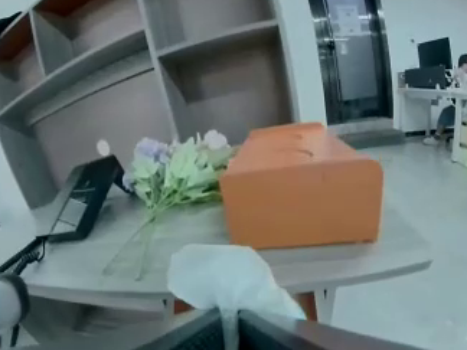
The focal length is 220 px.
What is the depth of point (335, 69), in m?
2.65
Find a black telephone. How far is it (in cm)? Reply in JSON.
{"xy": [84, 195], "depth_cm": 36.0}
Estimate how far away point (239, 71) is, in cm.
49.6
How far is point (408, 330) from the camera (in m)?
0.63
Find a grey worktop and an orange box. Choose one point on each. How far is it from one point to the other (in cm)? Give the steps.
Grey worktop: pixel (379, 259), depth ≈ 16.6 cm
Orange box: pixel (303, 189), depth ≈ 18.3 cm
Difference across the image ≈ 9.3 cm
Depth difference = 18.3 − 16.6 = 1.7 cm
Total distance = √(difference across the image² + depth difference²) = √(9.3² + 1.7²) = 9.5 cm
